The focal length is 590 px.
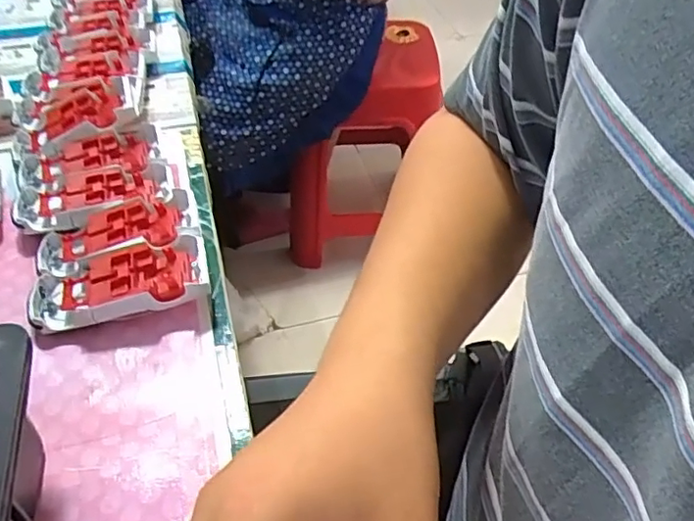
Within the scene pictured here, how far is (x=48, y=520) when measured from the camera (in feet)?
1.117

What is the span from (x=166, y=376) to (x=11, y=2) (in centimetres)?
64.3

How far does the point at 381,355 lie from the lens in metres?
0.251

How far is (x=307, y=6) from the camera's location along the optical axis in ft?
3.330

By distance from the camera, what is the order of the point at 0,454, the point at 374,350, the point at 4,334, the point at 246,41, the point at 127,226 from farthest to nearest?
the point at 246,41 → the point at 127,226 → the point at 4,334 → the point at 0,454 → the point at 374,350

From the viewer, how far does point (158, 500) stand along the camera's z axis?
34.9 centimetres

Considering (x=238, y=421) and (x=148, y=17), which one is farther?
(x=148, y=17)

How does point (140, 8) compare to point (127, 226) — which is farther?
point (140, 8)

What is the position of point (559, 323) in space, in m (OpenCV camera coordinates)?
(0.089, 0.026, 0.245)

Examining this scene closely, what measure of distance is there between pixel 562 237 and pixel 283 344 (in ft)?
3.628

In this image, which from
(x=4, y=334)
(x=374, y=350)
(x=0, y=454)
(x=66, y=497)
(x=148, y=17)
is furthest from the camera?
(x=148, y=17)

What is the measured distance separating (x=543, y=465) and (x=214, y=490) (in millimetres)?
144

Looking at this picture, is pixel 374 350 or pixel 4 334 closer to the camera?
pixel 374 350

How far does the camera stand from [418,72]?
116.4 centimetres

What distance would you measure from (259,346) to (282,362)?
0.211 feet

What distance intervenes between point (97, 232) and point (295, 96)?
69.6cm

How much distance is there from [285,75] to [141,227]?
25.98 inches

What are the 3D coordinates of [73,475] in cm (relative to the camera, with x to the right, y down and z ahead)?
(-16.7, 13.1, 35.9)

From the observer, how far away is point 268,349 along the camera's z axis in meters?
1.291

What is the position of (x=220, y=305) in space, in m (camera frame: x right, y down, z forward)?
(-0.099, 0.035, 0.458)

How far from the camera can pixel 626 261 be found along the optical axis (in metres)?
0.209

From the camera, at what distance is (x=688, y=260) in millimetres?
189

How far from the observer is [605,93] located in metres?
0.216
